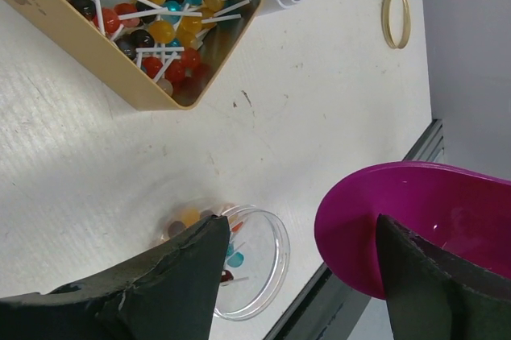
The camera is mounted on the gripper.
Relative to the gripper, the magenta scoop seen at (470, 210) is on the right.
